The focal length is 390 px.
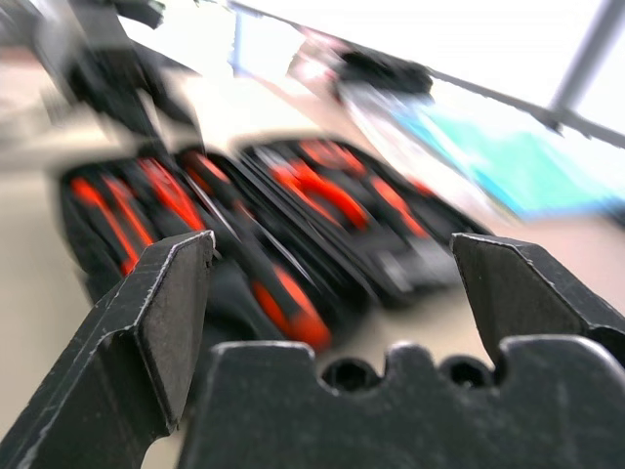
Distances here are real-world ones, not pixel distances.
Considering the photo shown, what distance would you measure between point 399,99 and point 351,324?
0.56 metres

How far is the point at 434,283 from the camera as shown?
0.27 m

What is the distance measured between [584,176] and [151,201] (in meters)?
0.57

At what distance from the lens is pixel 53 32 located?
272 millimetres

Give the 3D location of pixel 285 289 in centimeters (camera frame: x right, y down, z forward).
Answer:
(-1.5, 3.4, 22.7)

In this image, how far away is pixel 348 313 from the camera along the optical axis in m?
0.24

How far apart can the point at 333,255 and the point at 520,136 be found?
1.799 ft

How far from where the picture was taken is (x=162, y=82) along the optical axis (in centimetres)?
30.3

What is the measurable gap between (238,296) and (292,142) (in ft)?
0.78

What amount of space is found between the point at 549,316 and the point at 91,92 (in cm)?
31.9

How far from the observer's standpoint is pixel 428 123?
62.4 centimetres

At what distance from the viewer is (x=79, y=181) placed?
28.2 cm

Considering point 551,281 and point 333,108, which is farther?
point 333,108

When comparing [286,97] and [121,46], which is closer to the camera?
[121,46]

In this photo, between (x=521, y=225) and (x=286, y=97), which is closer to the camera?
(x=521, y=225)

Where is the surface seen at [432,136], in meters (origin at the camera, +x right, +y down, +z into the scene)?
(0.178, -0.140, 0.569)

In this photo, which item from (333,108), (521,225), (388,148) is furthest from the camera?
(333,108)

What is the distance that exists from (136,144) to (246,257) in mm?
146

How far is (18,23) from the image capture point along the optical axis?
0.28 meters

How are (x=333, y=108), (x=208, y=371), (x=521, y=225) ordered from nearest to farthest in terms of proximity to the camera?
(x=208, y=371)
(x=521, y=225)
(x=333, y=108)

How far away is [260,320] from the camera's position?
0.694 feet

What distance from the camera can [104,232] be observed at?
0.25 meters

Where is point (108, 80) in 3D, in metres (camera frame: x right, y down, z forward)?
(-0.148, -0.111, 0.282)
